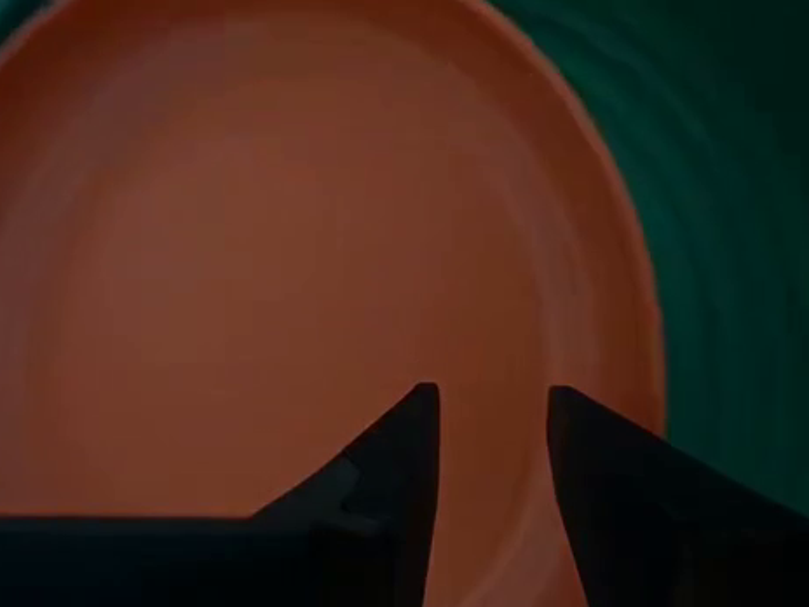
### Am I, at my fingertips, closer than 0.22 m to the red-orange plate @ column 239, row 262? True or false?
True.

